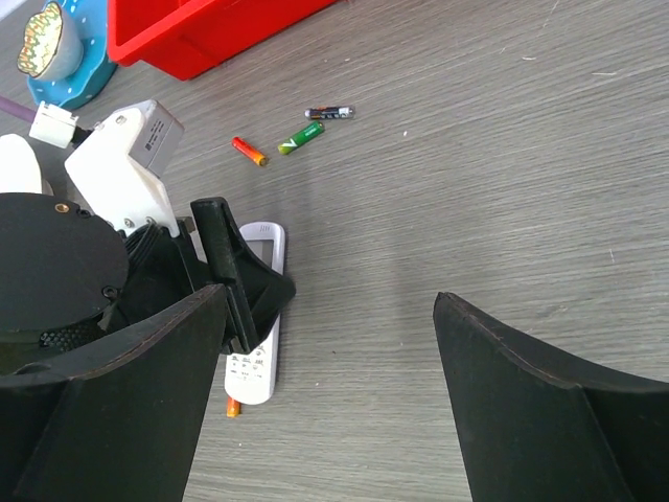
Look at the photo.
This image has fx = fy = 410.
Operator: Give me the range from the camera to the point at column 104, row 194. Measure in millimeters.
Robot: 220mm.
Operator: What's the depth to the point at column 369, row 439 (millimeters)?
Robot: 291mm.
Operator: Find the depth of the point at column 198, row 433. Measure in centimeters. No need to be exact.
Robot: 13cm.
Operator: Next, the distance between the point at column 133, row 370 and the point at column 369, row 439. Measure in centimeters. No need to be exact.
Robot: 24cm.
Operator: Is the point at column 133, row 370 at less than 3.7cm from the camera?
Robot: No.
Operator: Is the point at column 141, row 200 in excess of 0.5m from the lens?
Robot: No.
